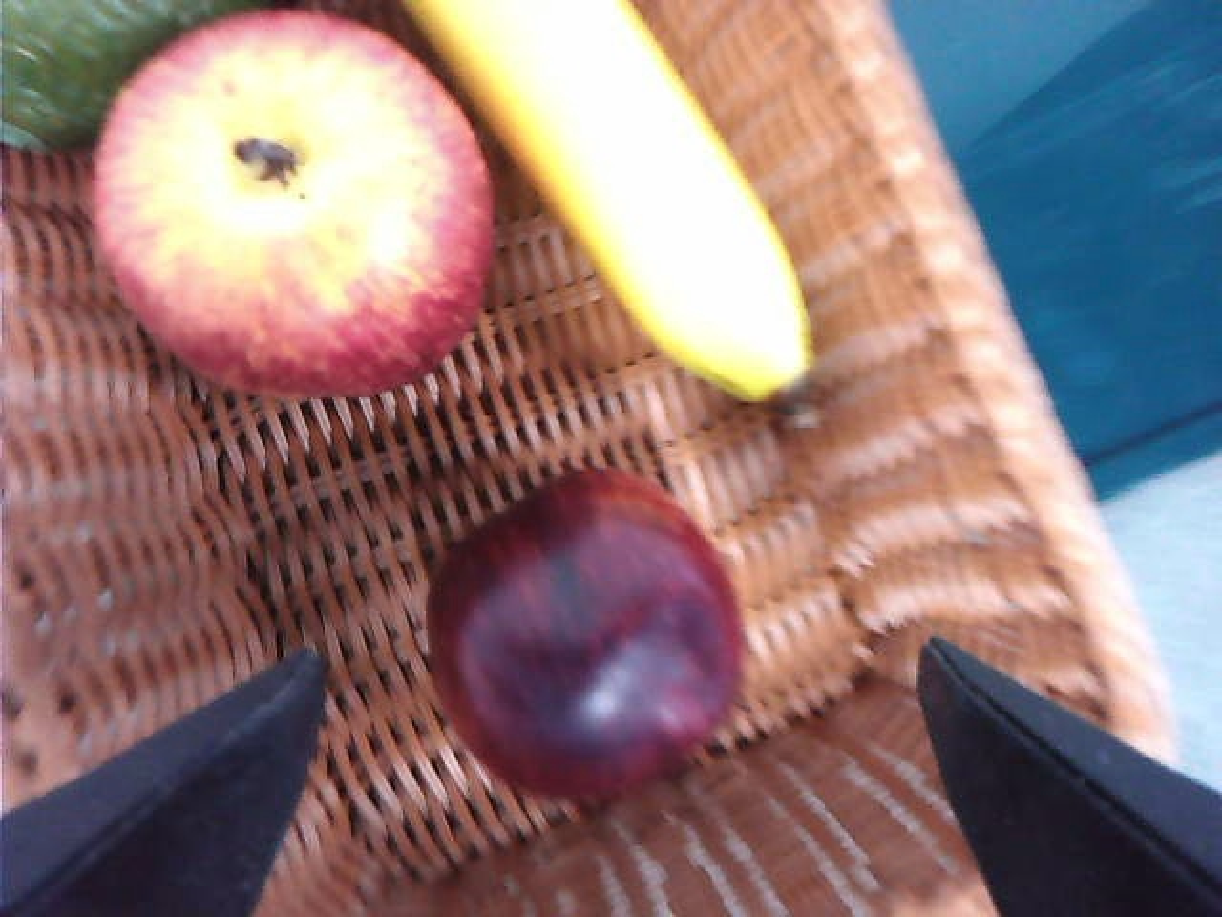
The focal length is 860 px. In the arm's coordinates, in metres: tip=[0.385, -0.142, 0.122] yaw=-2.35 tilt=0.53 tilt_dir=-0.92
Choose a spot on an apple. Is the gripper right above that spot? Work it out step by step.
Apple: at (291, 197)
Going straight down, the gripper lands at: (621, 658)
Offset right in the image: about -0.055 m
Offset up in the image: about 0.075 m
Image right, in the arm's axes = (cos(yaw), sin(yaw)) = (cos(-2.35), sin(-2.35)) = (-0.703, -0.711)
Image up, in the arm's axes = (-sin(yaw), cos(yaw)) = (0.711, -0.703)
Move = offset right * image right + offset up * image up = -0.055 * (-0.703, -0.711) + 0.075 * (0.711, -0.703) = (0.092, -0.014) m
Target = tip + move = (0.385, -0.142) + (0.092, -0.014) = (0.477, -0.156) m
Length of the move = sqrt(0.092^2 + (-0.014)^2) = 0.093 m
Lined up (within 0.02 m)? 0.093 >= 0.02, so no
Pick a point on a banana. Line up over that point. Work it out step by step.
Banana: at (611, 182)
Going straight down, the gripper lands at: (621, 658)
Offset right in the image: about 0.000 m
Offset up in the image: about 0.094 m
Image right, in the arm's axes = (cos(yaw), sin(yaw)) = (cos(-2.35), sin(-2.35)) = (-0.703, -0.711)
Image up, in the arm's axes = (-sin(yaw), cos(yaw)) = (0.711, -0.703)
Move = offset right * image right + offset up * image up = 0.000 * (-0.703, -0.711) + 0.094 * (0.711, -0.703) = (0.067, -0.066) m
Target = tip + move = (0.385, -0.142) + (0.067, -0.066) = (0.452, -0.208) m
Length of the move = sqrt(0.067^2 + (-0.066)^2) = 0.094 m
Lined up before moving (within 0.02 m)? 0.094 >= 0.02, so no
